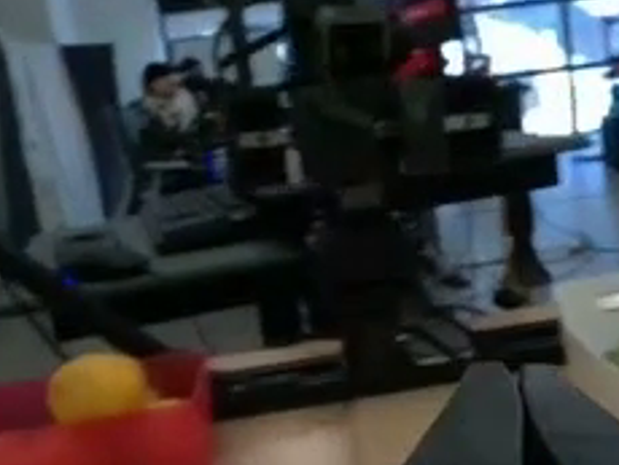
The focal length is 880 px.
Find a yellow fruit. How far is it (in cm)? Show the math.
Position in the image: (95, 391)
Opposite edges: (49, 396), (147, 376)
Apparent span = sqrt((147 - 49)**2 + (396 - 376)**2) = 100 px
Actual span ~ 6.5 cm
Depth = focal length * actual span / apparent span = 880 * 6.5 / 100 = 57.2 cm
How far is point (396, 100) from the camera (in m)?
0.593
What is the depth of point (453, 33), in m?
1.098
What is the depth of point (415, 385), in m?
0.752
